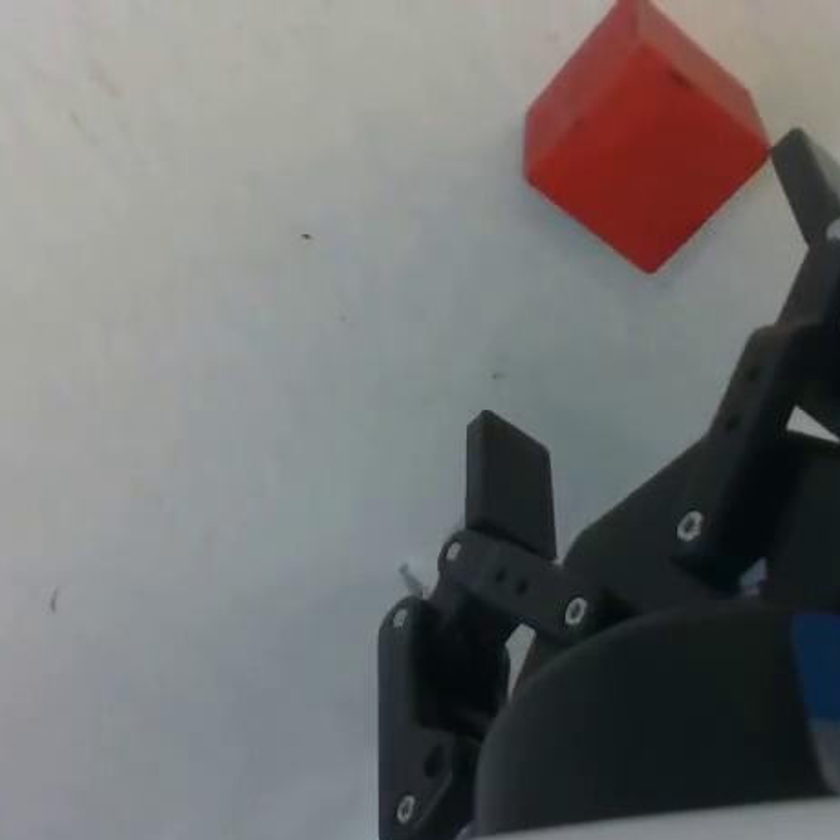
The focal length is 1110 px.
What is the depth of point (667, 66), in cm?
29.1
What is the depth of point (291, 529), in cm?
45.3
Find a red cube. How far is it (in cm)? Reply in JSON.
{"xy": [646, 136], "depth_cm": 30.1}
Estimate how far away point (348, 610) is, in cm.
47.9
